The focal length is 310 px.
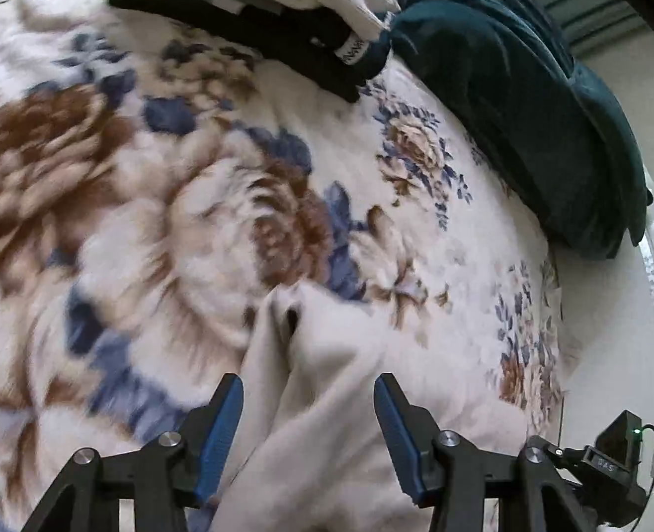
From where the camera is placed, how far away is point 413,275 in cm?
26.4

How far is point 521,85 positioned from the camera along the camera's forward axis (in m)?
0.377

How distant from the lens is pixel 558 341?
52.2cm

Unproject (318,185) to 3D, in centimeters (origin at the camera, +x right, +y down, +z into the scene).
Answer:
(-0.6, -6.4, 23.3)

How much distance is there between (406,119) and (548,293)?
0.485 meters

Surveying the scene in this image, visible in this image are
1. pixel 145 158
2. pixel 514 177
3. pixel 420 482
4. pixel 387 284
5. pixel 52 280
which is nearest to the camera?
pixel 420 482

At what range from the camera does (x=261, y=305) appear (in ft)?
0.559

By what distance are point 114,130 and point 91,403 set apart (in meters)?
0.159

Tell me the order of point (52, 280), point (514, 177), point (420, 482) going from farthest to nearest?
point (514, 177)
point (52, 280)
point (420, 482)

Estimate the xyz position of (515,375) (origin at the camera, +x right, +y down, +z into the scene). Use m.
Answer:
(0.275, 0.148, 0.355)

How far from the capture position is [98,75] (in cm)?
13.7

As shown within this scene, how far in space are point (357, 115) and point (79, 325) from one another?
1.009ft

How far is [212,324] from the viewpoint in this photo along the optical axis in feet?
0.502

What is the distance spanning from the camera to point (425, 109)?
39.3cm

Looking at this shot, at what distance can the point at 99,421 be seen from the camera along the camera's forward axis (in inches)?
3.82

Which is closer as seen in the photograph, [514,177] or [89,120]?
[89,120]

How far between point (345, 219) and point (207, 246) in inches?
4.47

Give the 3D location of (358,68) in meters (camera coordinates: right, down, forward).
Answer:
(0.035, -0.202, 0.261)

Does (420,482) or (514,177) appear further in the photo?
(514,177)

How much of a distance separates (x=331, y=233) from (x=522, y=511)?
0.205 meters

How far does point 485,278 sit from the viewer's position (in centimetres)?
35.1

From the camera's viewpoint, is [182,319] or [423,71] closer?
[182,319]

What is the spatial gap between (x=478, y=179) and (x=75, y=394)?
526 mm
